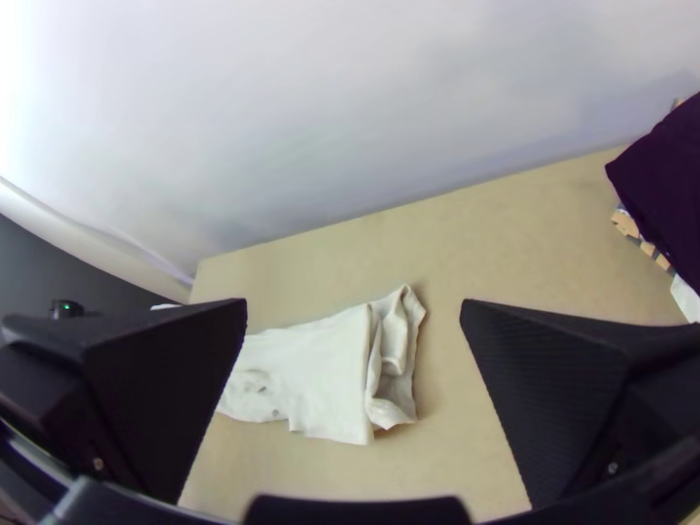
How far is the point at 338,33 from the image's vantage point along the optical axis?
1.040 ft

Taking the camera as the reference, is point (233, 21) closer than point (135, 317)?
No

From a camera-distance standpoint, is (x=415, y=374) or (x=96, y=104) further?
(x=96, y=104)

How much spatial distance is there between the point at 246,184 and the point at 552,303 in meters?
0.565

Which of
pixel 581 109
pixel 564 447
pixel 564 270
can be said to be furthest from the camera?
pixel 581 109

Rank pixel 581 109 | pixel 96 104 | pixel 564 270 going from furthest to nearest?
pixel 96 104 > pixel 581 109 > pixel 564 270

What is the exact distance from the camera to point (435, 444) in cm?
31.8

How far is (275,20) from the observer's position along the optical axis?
0.304m

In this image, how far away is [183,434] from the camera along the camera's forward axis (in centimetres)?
6.7

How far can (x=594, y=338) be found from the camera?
0.048m

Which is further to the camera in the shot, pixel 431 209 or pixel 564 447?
pixel 431 209

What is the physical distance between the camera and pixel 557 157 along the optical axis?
1.423 ft

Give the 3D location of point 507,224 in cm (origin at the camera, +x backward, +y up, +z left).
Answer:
(-35.6, 4.1, -18.3)

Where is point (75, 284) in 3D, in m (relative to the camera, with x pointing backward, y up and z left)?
(-1.270, -0.163, 1.393)

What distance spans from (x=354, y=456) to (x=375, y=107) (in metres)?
0.462

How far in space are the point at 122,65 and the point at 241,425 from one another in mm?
625

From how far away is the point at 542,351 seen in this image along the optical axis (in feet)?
0.208

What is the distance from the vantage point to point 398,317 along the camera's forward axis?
0.395m

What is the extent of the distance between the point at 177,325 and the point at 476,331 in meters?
0.083

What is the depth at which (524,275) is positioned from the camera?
0.323 meters

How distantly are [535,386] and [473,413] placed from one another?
286 millimetres

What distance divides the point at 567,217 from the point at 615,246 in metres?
0.067

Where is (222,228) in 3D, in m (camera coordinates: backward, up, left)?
(-0.820, 0.081, 0.332)
